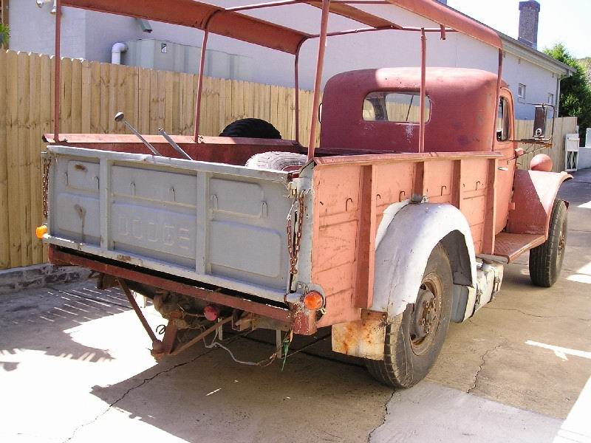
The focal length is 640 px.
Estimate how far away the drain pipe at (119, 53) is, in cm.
907.0
